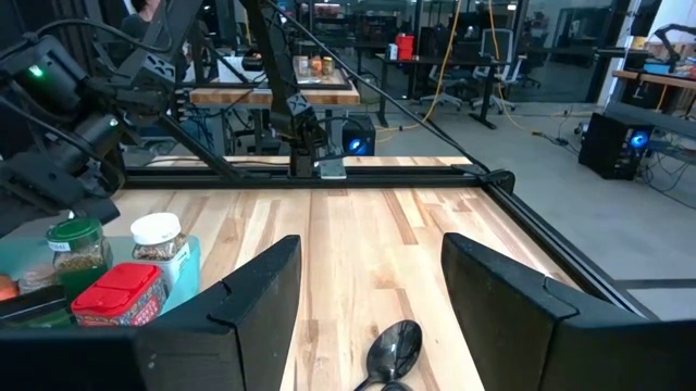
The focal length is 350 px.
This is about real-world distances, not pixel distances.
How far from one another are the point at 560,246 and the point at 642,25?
14.463 ft

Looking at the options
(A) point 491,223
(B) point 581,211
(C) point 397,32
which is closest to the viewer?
(A) point 491,223

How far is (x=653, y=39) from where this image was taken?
132.48 inches

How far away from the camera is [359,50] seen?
429.0 centimetres

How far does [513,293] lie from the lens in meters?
0.070

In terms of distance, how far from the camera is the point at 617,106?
10.543 ft

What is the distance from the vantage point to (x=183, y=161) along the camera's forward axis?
79.3cm

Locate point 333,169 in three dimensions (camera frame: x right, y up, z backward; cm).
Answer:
(-2.7, 5.5, -74.2)

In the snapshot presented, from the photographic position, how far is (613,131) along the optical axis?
9.670ft

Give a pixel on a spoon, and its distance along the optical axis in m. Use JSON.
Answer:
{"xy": [393, 350], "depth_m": 0.346}

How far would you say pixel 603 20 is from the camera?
4.318m

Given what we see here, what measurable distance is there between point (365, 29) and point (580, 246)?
3225 mm

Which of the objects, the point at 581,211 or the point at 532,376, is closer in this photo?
the point at 532,376

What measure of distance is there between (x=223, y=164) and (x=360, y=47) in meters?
3.885

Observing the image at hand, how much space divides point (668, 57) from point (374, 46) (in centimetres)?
276.5

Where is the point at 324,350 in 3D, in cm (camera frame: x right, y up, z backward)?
(-2.3, -16.1, -36.8)

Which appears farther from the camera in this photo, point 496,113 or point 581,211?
point 496,113

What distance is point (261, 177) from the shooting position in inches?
27.68
